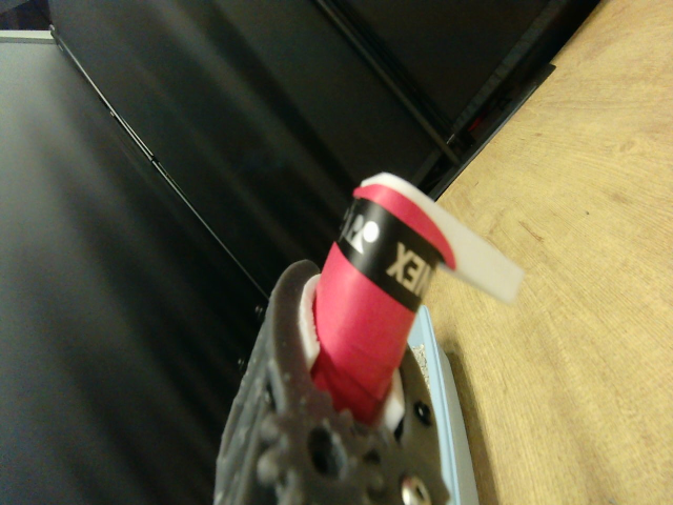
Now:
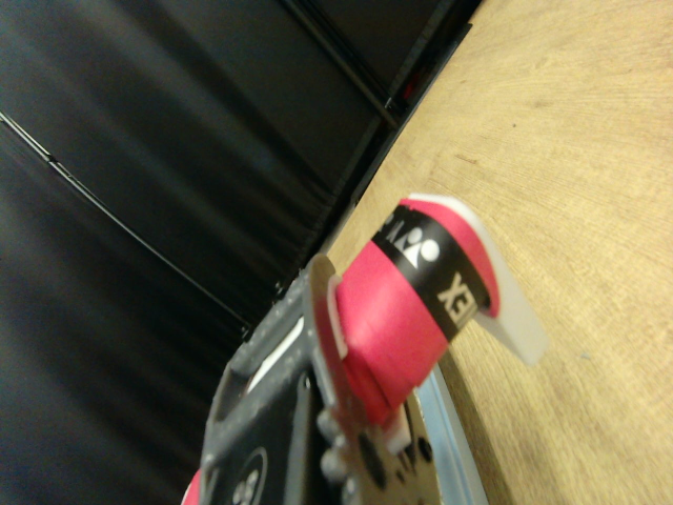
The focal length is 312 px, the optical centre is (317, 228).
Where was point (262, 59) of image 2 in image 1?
[331, 84]
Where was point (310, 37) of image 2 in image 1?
[381, 66]
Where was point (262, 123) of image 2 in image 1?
[323, 145]
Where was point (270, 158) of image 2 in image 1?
[326, 178]
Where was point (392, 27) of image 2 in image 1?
[468, 60]
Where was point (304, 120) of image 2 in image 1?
[364, 145]
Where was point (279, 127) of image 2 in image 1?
[338, 150]
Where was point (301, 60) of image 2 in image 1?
[369, 87]
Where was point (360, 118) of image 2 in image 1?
[421, 148]
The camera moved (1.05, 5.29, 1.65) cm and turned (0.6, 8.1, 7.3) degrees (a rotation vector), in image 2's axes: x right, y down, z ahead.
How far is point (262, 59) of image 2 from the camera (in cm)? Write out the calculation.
Same point in image 1: (331, 84)
Lens distortion: small
Corrected for the turn = (331, 84) rotated by (-0.6, -8.1, -7.3) degrees = (269, 89)
Shift in y = 89 - 59 = 30 px
Pixels from centre = 89 - 228 = -139 px
Depth = (focal length * move down - pixels from centre * move ahead) / shift = (312 * 5.29 - (-139) * 1.65) / 30 = (1650.48 - (-229.35)) / 30 = 1879.83 / 30 = 62.7 cm
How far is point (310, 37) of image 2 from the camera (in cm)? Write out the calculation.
Same point in image 1: (381, 66)
Lens distortion: small
Corrected for the turn = (381, 66) rotated by (-0.6, -8.1, -7.3) degrees = (316, 68)
Shift in y = 68 - 37 = 31 px
Pixels from centre = 68 - 228 = -160 px
Depth = (focal length * move down - pixels from centre * move ahead) / shift = (312 * 5.29 - (-160) * 1.65) / 31 = (1650.48 - (-264)) / 31 = 1914.48 / 31 = 61.8 cm
